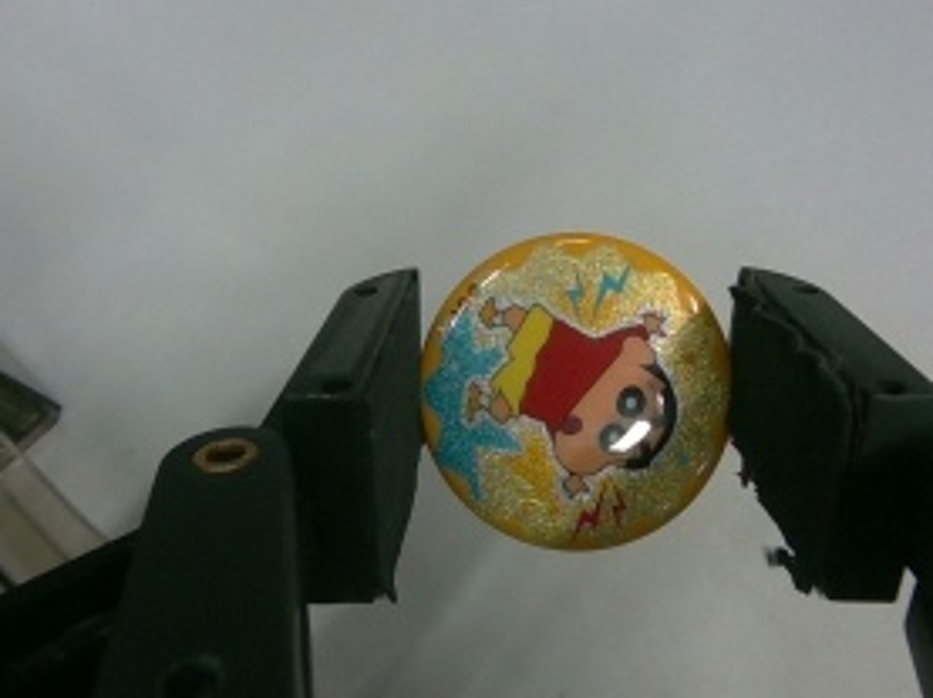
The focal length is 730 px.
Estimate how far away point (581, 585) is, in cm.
15.5
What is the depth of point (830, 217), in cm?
20.0
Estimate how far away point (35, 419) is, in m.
0.153
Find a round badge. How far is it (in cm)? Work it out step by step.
Location: (574, 365)
Opposite edges: (575, 234), (575, 547)
Apparent span = 547 - 234 = 313 px
Actual span ≈ 3.8 cm
Distance = focal length × actual span / apparent span = 730 × 3.8 / 313 = 8.9 cm
